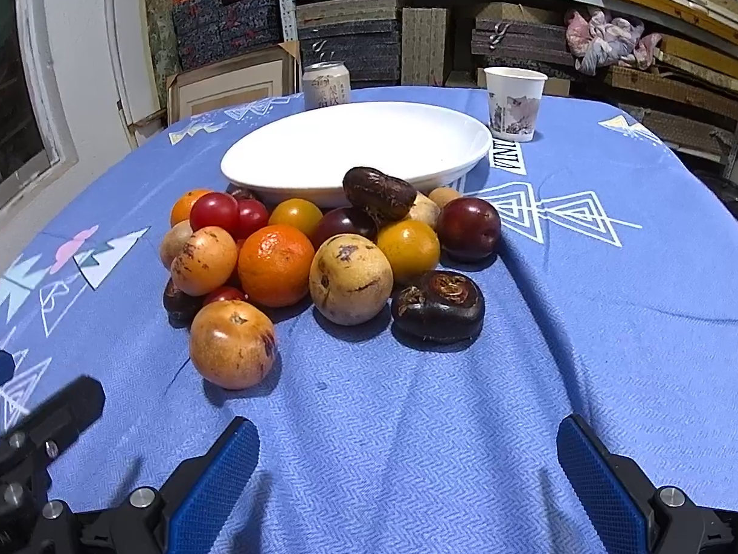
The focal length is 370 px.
### Assuming they are the same real size, which would fill less of this camera's frame, the dark wrinkled fruit seen at (442, 309) or the paper cup?
A) the paper cup
B) the dark wrinkled fruit
A

### If the picture stays fixed, which way must the frame move to put the paper cup in the centre, left or right?
A) right
B) left
A

### If the paper cup and the dark wrinkled fruit seen at (442, 309) were lined up directly in front of the lens without changing how far each is from it, which would stay fully visible, the paper cup or the dark wrinkled fruit seen at (442, 309)?
A) the paper cup
B) the dark wrinkled fruit
B

